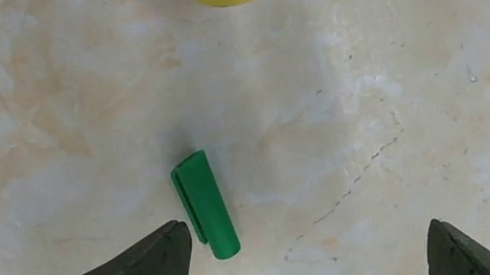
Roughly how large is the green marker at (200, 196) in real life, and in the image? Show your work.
Real size ≈ 4.1 cm
Edge pixels: (185, 158), (225, 259)
Apparent size = √((225 - 185)² + (259 - 158)²) = 109 px
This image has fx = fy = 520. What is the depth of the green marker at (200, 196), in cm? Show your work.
Distance from the camera = focal length · real size / apparent size = 520 · 4.1 / 109 = 19.6 cm
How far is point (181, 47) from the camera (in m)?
0.18
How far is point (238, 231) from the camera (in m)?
0.21
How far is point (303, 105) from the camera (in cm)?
20.1
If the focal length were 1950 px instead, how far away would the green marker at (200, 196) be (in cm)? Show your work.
Distance from the camera = focal length · real size / apparent size = 1950 · 4.1 / 109 = 73.3 cm
